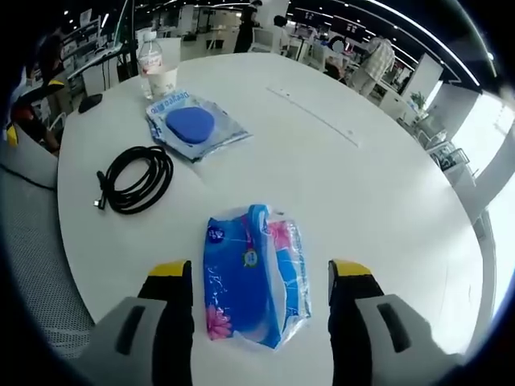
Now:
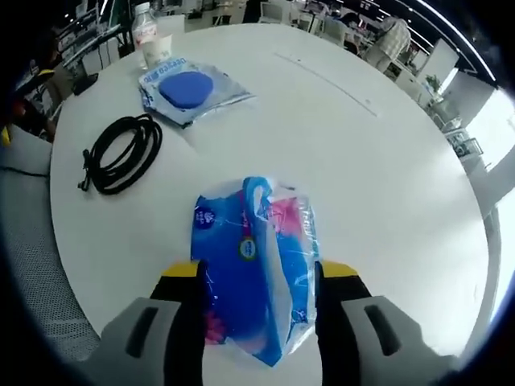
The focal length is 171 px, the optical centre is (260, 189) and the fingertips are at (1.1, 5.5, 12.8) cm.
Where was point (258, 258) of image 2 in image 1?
[260, 265]
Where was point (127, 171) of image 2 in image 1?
[143, 196]
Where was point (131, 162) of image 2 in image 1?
[146, 189]
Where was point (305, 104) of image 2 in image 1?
[293, 140]
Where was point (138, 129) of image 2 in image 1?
[152, 160]
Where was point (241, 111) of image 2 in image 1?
[241, 148]
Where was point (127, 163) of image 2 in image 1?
[143, 189]
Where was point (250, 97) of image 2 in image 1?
[248, 136]
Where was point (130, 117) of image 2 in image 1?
[143, 147]
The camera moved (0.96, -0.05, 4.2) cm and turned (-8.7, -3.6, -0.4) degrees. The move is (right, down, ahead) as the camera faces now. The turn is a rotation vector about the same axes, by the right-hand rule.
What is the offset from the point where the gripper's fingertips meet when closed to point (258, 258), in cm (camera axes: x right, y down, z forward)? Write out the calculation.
Same point in image 1: (260, 265)
Lens distortion: too large to triangulate
Estimated depth ≈ 9.7 cm
Right of the camera ≈ -0.1 cm
Down from the camera ≈ 4.2 cm
Offset = (right, down, depth) − fingertips = (-0.1, 4.2, 9.7) − (1.1, 5.5, 12.8) = (-1.2, -1.3, -3.1) cm
Is that point where the fingertips would close? maybe
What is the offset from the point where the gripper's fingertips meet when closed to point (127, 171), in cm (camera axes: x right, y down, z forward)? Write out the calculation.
Same point in image 1: (143, 196)
Lens distortion: too large to triangulate
Estimated depth ≈ 14.4 cm
Right of the camera ≈ -14.4 cm
Down from the camera ≈ -2.0 cm
Offset = (right, down, depth) − fingertips = (-14.4, -2.0, 14.4) − (1.1, 5.5, 12.8) = (-15.5, -7.5, 1.6) cm
Is that point where the fingertips would close? no
